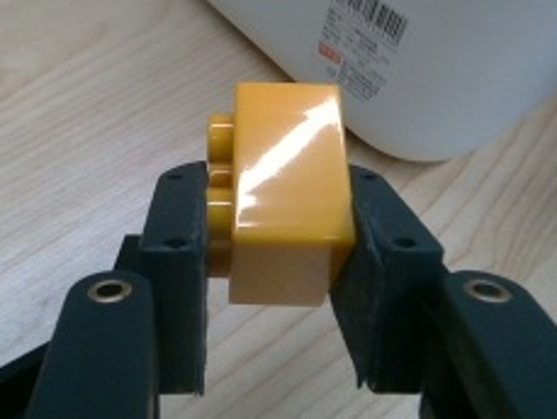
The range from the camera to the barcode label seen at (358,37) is 16.1 cm.
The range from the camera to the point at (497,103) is 16.4 cm.
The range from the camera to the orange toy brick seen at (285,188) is 8.0 cm.
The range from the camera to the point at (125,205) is 17.2 cm.
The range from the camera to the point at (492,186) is 20.7 cm.
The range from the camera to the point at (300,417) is 15.1 cm.
